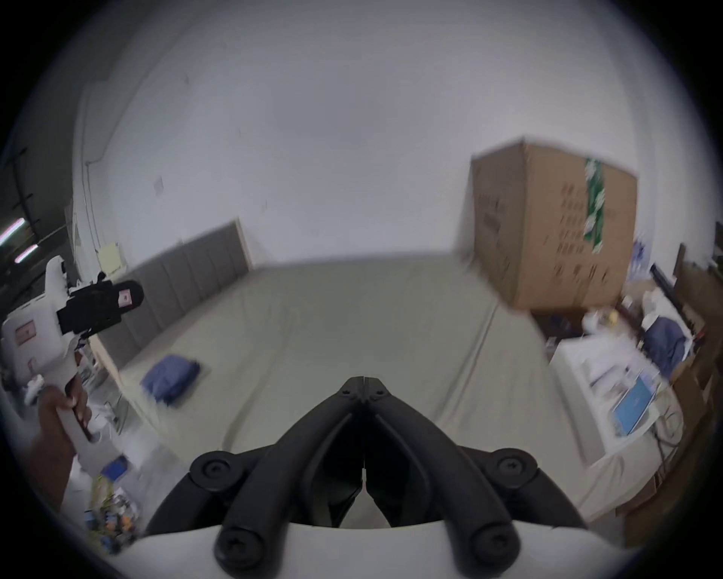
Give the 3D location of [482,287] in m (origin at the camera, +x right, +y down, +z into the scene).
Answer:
(0.455, -0.008, 0.718)

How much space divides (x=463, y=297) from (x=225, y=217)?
1.631 m

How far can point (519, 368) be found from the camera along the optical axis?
378 millimetres

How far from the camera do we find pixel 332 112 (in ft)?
2.939

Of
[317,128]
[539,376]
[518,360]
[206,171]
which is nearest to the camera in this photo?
[539,376]

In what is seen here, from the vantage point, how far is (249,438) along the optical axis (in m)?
0.325

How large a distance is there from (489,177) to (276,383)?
39.63 inches

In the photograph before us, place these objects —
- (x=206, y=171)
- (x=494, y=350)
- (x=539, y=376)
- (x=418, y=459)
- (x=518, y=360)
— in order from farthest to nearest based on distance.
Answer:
(x=206, y=171)
(x=494, y=350)
(x=518, y=360)
(x=539, y=376)
(x=418, y=459)

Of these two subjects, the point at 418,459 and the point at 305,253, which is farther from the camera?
the point at 305,253

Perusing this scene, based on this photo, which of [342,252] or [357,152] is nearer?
[357,152]

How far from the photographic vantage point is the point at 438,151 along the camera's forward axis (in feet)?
2.935

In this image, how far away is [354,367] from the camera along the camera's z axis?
489mm

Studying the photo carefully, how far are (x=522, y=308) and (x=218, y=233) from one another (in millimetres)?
1608

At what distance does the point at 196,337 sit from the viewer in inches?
27.46

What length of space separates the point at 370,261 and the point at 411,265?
235 mm

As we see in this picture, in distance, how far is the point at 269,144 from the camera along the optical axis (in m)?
1.045

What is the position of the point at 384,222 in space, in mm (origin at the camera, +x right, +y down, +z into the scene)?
(131, -373, 1146)

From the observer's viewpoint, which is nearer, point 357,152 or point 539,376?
point 539,376

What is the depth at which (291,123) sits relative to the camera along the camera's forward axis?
3.145 ft

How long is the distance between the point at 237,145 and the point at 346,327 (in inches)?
55.55

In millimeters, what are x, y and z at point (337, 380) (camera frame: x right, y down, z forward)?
(-54, 206, 458)

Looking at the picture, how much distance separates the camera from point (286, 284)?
103.4cm

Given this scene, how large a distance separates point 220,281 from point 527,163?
5.117 feet
